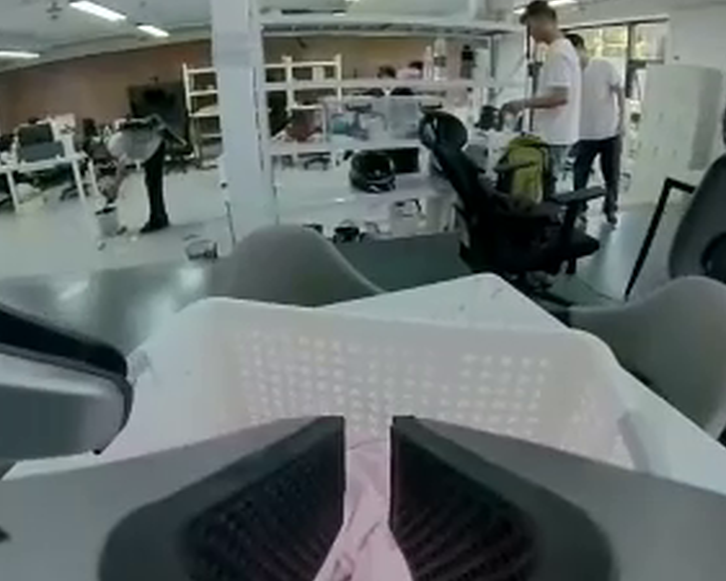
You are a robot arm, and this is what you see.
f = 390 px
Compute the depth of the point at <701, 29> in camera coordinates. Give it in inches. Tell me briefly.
The estimated depth of the point at <701, 29> from the camera is 127.5 inches.
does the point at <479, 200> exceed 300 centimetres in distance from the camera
No
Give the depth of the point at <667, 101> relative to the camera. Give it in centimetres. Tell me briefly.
The estimated depth of the point at <667, 101> from the camera is 371.6 centimetres.
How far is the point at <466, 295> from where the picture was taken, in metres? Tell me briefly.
From the lens, the point at <466, 295> is about 0.782 metres away.
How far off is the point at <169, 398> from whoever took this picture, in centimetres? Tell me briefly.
The estimated depth of the point at <169, 398> from the camera is 31.6 centimetres.
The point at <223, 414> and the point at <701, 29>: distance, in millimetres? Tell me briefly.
distance from the point at <223, 414> to the point at <701, 29> is roughly 6176 millimetres
